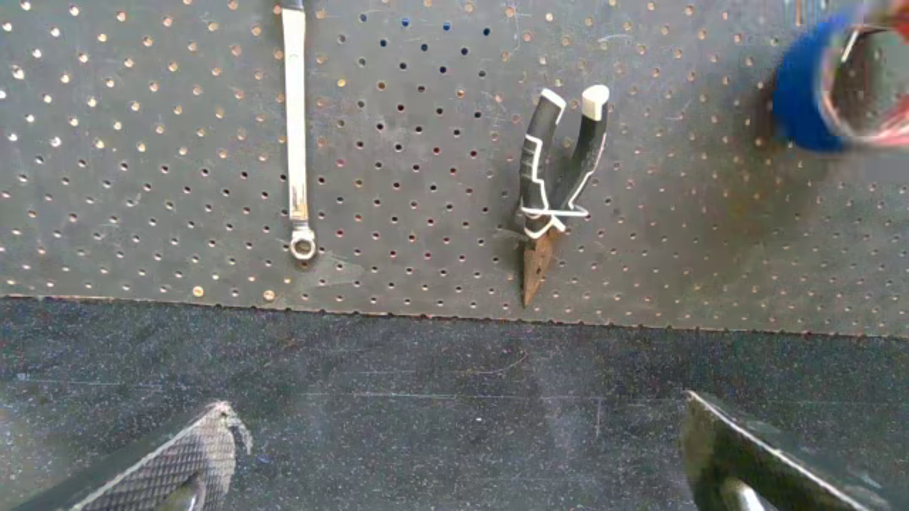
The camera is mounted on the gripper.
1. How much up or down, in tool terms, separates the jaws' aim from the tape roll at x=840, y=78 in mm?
up: 43 mm
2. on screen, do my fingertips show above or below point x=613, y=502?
above
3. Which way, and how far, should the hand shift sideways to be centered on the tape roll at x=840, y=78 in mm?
right: 254 mm
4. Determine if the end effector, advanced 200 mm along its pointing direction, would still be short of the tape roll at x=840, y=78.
yes
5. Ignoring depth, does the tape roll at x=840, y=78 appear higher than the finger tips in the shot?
yes
